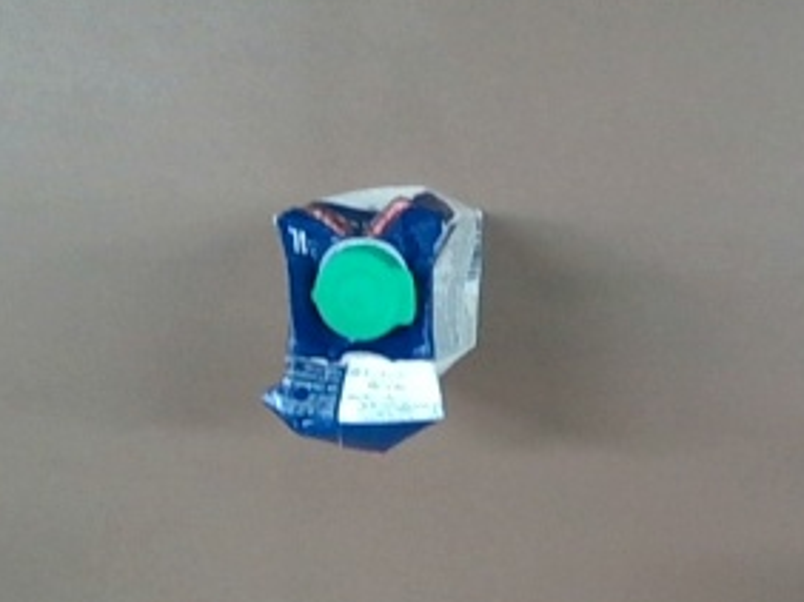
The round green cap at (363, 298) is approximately 3.4 centimetres in width.
